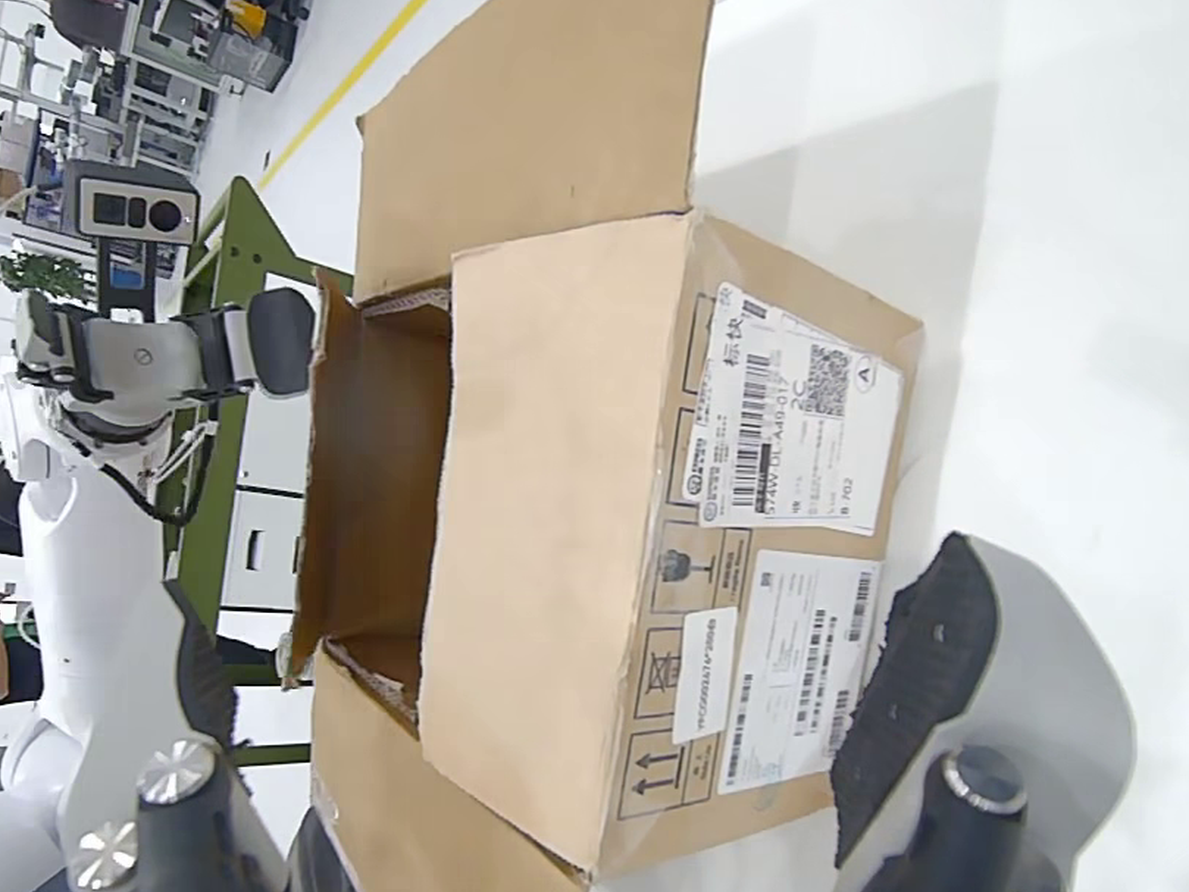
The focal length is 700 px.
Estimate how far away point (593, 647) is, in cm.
24.7
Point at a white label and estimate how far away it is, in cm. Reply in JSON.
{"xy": [810, 606], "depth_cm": 29.3}
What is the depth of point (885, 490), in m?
0.314
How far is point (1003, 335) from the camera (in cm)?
29.6
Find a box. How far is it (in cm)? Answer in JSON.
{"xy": [607, 434], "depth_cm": 24.3}
